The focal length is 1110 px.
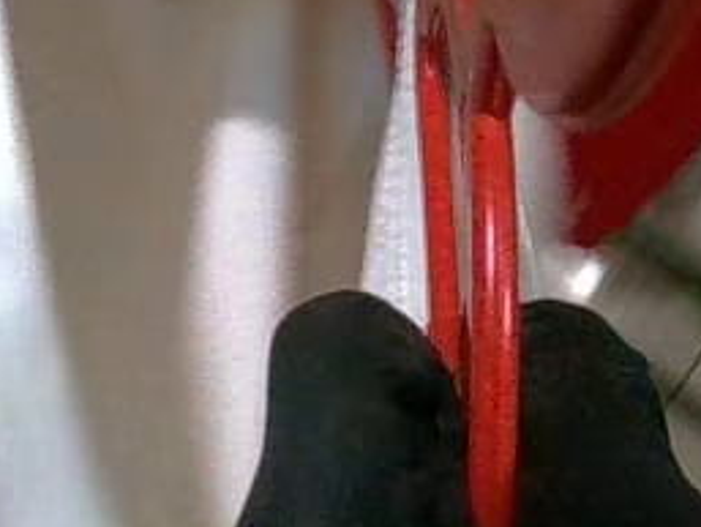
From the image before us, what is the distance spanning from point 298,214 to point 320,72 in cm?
1.9

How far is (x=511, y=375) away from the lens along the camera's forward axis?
7.3cm

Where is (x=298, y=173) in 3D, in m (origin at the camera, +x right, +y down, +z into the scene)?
(-0.007, -0.012, 0.149)

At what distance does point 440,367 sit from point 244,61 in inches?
3.18

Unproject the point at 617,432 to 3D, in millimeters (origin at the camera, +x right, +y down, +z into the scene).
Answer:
(17, 11, 72)

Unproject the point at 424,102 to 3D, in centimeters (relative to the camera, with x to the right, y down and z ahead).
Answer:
(0.7, -1.5, 10.0)

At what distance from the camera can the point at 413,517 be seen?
0.208 ft

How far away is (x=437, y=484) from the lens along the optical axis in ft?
0.218

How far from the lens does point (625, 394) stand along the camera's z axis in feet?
0.251

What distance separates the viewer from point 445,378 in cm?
7.7

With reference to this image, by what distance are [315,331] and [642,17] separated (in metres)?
0.034

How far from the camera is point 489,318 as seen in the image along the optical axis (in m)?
0.075

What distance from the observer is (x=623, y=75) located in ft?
0.201

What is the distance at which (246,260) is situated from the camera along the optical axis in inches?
5.80

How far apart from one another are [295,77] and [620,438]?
0.290 feet

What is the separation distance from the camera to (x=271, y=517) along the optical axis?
0.067 metres
